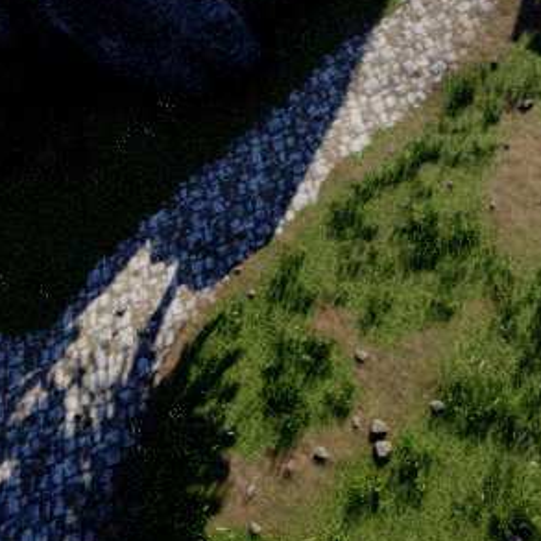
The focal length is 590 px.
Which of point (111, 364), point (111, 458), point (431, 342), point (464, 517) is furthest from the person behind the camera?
point (111, 364)

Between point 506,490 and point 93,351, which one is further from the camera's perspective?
point 93,351

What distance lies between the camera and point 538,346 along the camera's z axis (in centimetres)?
1123

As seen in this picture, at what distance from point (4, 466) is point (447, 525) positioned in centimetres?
915

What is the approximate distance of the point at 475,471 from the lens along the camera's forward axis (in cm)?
1059

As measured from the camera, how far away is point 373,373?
11.9 m

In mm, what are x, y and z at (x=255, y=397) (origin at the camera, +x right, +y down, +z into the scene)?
(-296, 2523, 12345)

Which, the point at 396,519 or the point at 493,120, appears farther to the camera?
the point at 493,120

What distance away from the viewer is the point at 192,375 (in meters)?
13.0

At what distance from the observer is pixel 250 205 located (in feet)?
48.2

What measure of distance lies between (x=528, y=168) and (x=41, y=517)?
1262cm

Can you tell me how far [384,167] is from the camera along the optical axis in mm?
13862

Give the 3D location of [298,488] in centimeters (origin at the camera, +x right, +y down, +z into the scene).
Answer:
(51, 393, 1132)

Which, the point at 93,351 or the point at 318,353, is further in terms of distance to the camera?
the point at 93,351

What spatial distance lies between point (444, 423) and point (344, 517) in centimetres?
243

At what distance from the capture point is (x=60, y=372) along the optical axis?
14.0 m

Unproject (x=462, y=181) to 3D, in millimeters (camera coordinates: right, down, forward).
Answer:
(4385, -2068, 13306)

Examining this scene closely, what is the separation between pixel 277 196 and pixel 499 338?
6.10m

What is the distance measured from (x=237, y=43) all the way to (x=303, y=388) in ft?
31.1

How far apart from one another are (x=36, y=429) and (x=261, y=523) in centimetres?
557

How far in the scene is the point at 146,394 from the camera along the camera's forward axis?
1309 cm

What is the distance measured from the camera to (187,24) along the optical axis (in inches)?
579

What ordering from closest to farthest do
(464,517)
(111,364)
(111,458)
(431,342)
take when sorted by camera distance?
(464,517) → (431,342) → (111,458) → (111,364)
